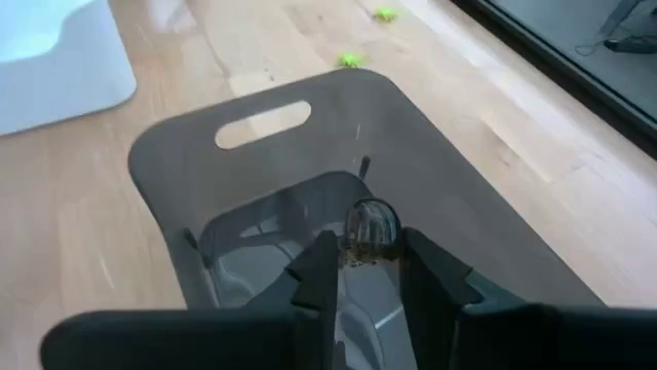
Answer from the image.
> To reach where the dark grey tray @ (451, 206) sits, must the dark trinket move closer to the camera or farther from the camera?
farther
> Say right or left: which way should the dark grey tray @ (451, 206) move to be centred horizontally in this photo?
left
